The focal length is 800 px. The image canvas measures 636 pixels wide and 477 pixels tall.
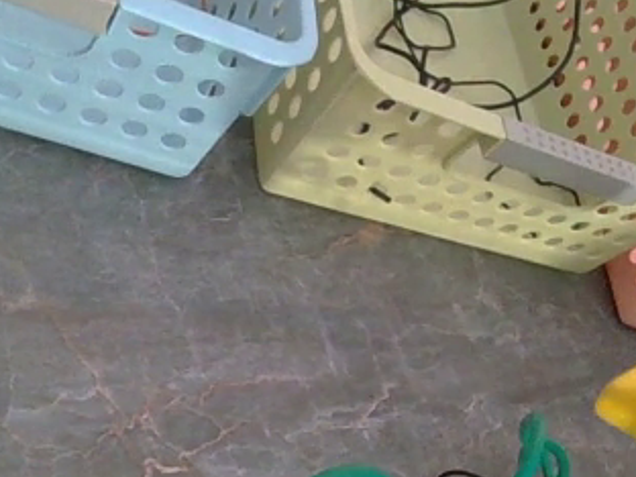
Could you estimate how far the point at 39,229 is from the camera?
0.27 metres

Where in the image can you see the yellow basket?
[435,182]

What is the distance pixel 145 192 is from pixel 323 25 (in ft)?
0.29

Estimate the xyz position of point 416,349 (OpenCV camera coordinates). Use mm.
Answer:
(40, 46, 333)

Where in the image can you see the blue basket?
(213,21)

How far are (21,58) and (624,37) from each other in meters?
0.33

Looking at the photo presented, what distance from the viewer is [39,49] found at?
238 millimetres

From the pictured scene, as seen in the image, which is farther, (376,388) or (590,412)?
(590,412)

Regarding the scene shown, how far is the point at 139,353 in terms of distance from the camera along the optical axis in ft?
0.86

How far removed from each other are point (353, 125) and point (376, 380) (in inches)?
3.86

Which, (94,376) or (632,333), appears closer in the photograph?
(94,376)

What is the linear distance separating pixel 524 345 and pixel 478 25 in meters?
0.21

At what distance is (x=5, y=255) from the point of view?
253mm

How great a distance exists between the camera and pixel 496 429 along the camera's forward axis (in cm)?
33.3

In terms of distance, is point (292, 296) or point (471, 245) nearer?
point (292, 296)

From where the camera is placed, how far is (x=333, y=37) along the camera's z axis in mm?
281

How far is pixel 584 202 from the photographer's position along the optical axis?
36.4 cm

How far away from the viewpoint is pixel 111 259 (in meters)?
0.28

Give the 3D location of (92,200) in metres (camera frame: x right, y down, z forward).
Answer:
(-0.081, -0.013, 0.283)
